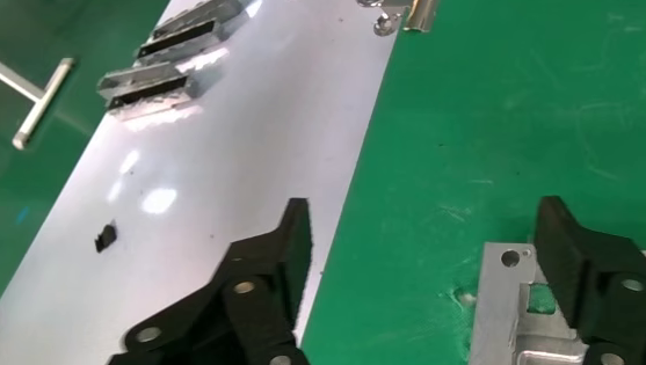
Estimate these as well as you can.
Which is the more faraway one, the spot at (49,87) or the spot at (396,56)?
The spot at (49,87).
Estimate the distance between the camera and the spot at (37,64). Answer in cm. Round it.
298 cm.
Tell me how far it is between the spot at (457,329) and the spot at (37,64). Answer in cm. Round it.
326 cm.
